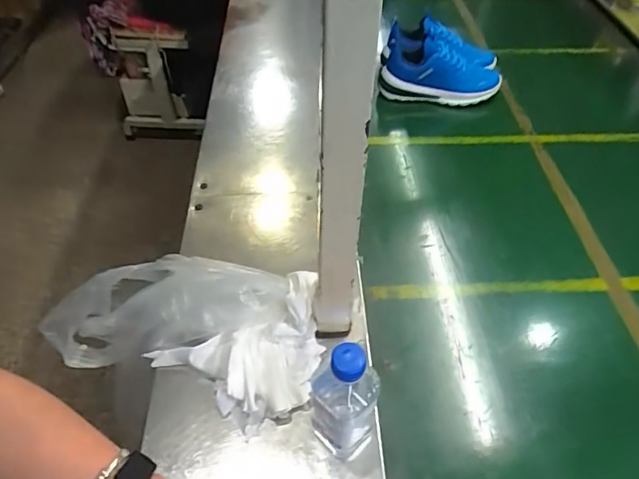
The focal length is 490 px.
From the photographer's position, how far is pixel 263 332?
60.8 cm

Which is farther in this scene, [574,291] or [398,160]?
[398,160]

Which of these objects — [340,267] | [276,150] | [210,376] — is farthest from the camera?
[276,150]

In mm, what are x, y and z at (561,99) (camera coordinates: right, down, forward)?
(628, -362, 1264)

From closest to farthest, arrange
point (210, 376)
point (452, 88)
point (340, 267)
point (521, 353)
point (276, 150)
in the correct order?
point (340, 267), point (210, 376), point (521, 353), point (276, 150), point (452, 88)

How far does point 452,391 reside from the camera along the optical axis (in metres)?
0.603

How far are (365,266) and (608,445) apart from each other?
0.379 meters

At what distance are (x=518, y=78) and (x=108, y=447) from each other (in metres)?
1.192

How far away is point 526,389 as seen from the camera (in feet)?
2.022

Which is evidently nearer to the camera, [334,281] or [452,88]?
[334,281]

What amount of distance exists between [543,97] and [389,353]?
3.062 ft

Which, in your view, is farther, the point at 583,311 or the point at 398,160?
the point at 398,160

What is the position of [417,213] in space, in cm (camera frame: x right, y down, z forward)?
(16.4, -4.4, 81.3)

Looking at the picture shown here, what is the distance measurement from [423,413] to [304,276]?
0.222 m

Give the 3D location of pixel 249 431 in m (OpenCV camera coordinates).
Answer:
(-0.080, 0.218, 0.551)

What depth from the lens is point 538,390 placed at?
24.24 inches

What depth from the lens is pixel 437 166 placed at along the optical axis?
91.1 centimetres

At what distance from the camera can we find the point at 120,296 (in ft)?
2.580

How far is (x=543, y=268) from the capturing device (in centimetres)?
95.0

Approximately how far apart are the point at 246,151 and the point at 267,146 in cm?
4.2

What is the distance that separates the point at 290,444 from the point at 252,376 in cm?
8.5

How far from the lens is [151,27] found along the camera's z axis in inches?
60.77

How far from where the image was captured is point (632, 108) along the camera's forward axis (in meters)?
1.272
